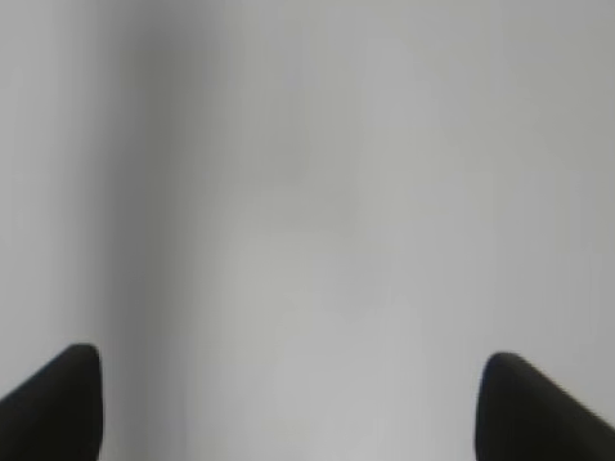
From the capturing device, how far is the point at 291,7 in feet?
1.236

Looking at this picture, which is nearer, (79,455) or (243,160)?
(79,455)

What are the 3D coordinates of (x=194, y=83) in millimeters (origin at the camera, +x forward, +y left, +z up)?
(374, 67, 88)

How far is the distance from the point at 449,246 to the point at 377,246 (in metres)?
0.042

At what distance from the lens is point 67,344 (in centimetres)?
36.7

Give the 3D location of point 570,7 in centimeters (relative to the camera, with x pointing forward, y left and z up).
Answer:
(38.4, -15.7, 13.4)

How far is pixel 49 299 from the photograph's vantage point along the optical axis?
36.8 cm

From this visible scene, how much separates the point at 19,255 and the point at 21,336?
0.047m

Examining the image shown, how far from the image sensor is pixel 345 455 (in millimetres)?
372

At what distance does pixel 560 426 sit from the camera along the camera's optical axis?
0.307 feet

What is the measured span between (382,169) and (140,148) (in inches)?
5.69

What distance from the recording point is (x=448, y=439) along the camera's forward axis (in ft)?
1.228

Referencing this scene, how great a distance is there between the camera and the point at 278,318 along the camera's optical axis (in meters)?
0.373

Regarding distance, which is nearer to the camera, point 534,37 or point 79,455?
point 79,455

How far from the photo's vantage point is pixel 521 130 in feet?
1.251

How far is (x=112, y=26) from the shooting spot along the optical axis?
372 millimetres

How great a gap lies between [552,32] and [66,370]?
1.195 ft

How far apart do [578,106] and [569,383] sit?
0.162 meters

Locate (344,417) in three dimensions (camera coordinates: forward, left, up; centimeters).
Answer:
(37.2, -2.1, -10.8)

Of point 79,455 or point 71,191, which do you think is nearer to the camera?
point 79,455

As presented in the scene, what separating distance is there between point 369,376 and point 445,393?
45mm
